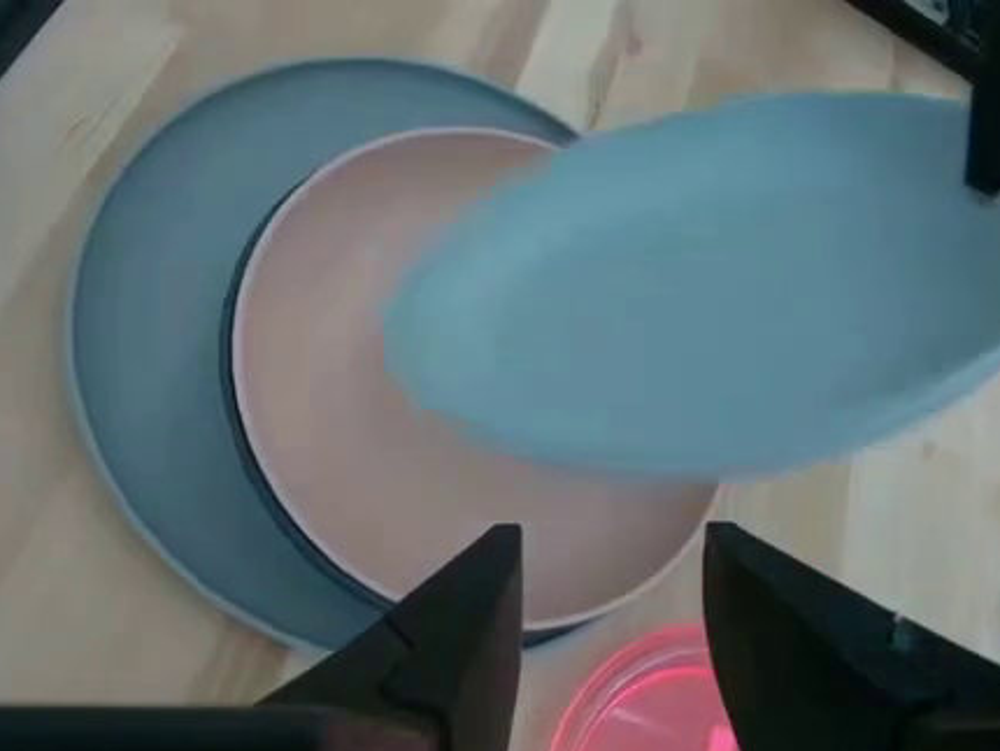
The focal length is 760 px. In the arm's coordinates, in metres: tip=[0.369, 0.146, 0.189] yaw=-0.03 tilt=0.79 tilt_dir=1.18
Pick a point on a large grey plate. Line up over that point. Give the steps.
Large grey plate: pixel (277, 124)
Where the gripper would land: (391, 648)
Offset right in the image ≈ -0.066 m
Offset up in the image ≈ 0.214 m
Image right, in the arm's axes = (cos(yaw), sin(yaw)) = (cos(-0.03), sin(-0.03)) = (1.000, -0.030)
Image up, in the arm's axes = (-sin(yaw), cos(yaw)) = (0.030, 1.000)
Move = offset right × image right + offset up × image up = -0.066 × (1.000, -0.030) + 0.214 × (0.030, 1.000) = (-0.060, 0.216) m
Target = tip + move = (0.369, 0.146) + (-0.060, 0.216) = (0.309, 0.362) m
Distance to move = √((-0.060)² + 0.216²) = 0.224 m
Lined up already (within 0.02 m)? 0.224 ≥ 0.02, so no
